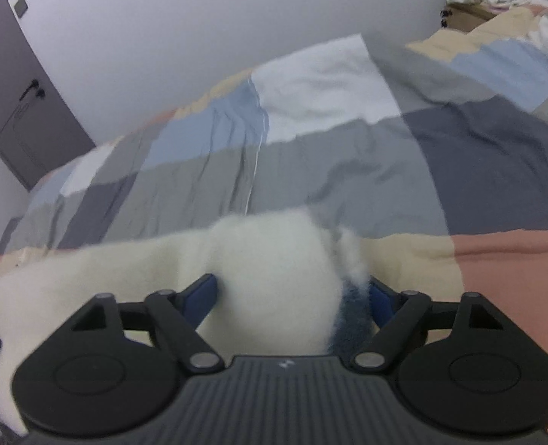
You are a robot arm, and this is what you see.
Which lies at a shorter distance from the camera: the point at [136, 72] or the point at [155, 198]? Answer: the point at [155, 198]
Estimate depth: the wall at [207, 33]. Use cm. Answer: about 78.4 cm
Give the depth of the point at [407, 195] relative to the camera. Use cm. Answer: about 22.2 cm
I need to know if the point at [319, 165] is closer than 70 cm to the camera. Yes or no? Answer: yes
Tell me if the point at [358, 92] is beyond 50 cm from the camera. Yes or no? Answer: no
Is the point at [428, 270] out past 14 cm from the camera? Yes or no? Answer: yes
